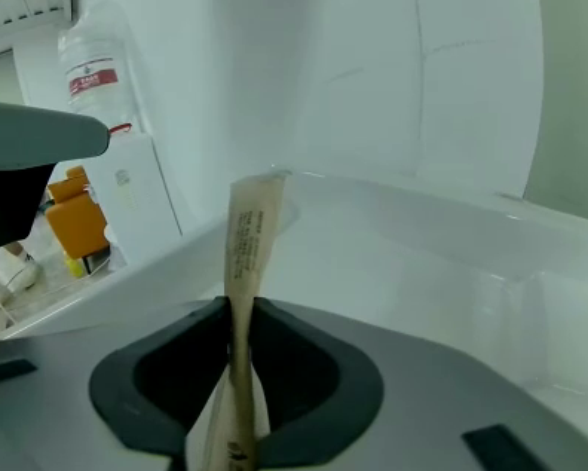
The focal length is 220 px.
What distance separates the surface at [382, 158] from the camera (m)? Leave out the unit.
0.224

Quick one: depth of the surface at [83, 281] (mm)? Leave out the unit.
1154

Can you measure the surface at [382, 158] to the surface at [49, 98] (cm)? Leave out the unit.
415.9

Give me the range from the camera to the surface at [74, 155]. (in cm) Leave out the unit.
8.0

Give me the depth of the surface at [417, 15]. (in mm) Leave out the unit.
126

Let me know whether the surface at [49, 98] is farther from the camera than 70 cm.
yes

